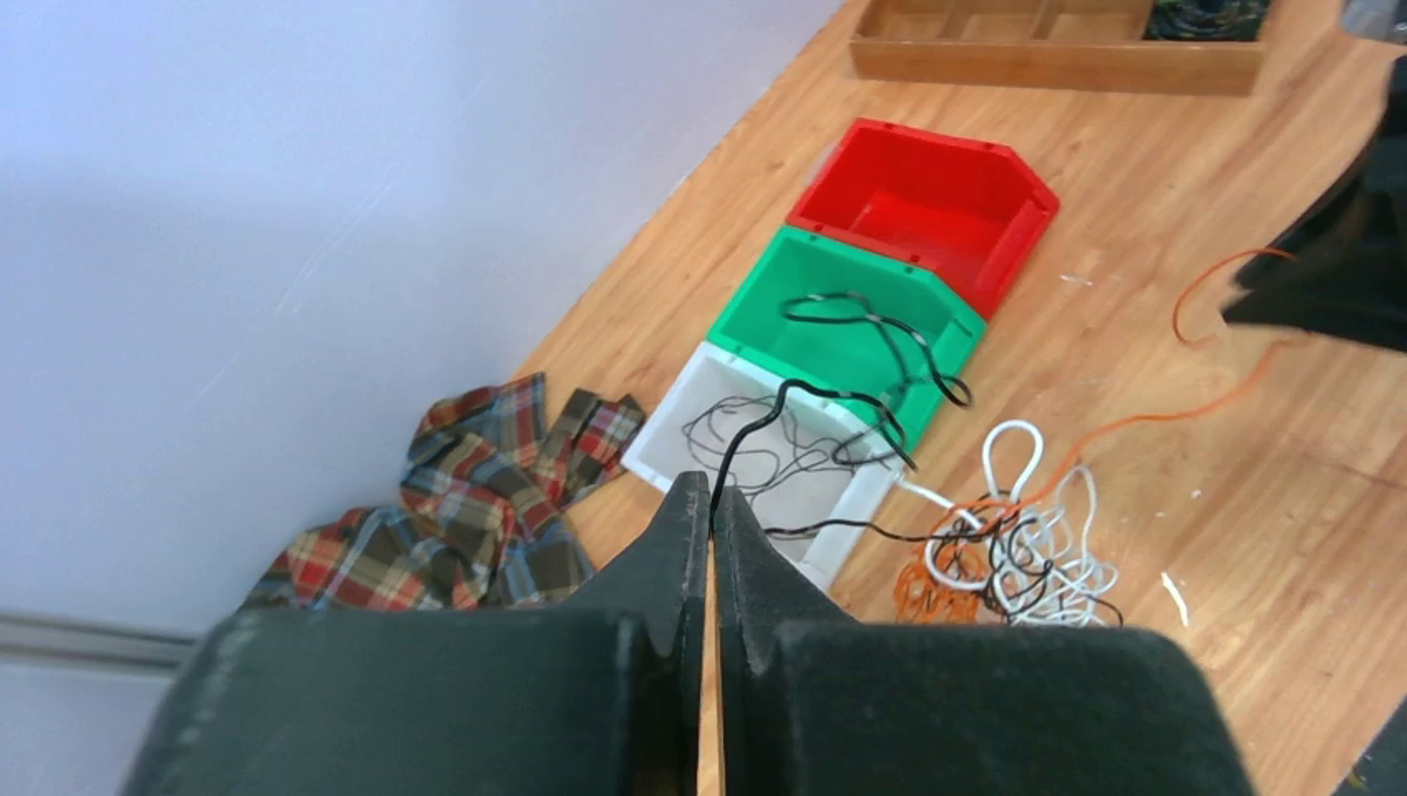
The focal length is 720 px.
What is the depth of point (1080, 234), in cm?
57.7
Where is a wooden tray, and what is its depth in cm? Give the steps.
Location: (994, 42)
Endpoints: (855, 33), (1261, 51)
Apparent size = √((1261 − 855)² + (51 − 33)²) = 406 px
Real size ≈ 34.8 cm
Distance = focal length × real size / apparent size = 720 × 34.8 / 406 = 61.7 cm
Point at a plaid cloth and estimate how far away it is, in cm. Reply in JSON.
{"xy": [467, 548], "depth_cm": 65.3}
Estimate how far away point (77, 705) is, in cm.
56.4
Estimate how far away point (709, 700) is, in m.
0.071
